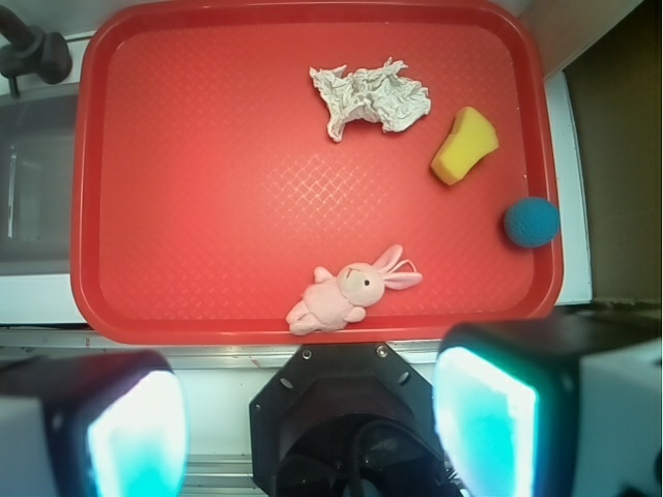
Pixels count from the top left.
The picture puts the red tray at (208, 186) at a depth of 0.283 metres.
The Euclidean distance from the pink plush bunny at (346, 292) to the surface at (250, 366) measures 0.104 metres.
The camera sees the surface at (385, 328) at a depth of 0.264 metres.
In this image, the depth of the blue ball at (531, 221) is roughly 0.253 metres.
Judging by eye, the yellow sponge at (465, 145) is 0.264 metres from the camera.
The distance separating the red tray at (208, 186) and the surface at (385, 328) is roughly 0.184 metres.
Comparing how far the surface at (450, 76) and the pink plush bunny at (346, 292) are from the camera, the farther is the surface at (450, 76).
The surface at (92, 55) is at a depth of 0.278 metres.
